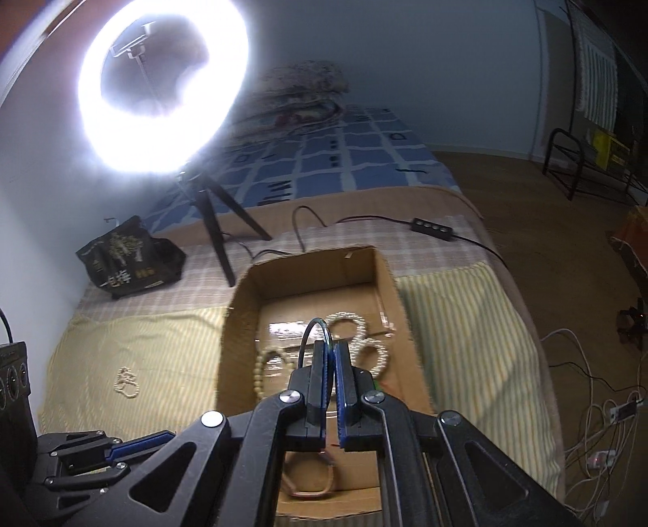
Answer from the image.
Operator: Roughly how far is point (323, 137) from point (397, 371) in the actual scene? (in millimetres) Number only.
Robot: 890
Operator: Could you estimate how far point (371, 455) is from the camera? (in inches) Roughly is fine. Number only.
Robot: 7
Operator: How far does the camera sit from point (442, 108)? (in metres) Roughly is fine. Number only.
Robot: 1.16
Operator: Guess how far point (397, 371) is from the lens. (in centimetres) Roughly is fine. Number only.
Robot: 24
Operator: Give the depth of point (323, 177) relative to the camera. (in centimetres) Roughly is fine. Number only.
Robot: 60
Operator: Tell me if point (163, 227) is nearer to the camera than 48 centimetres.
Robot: no
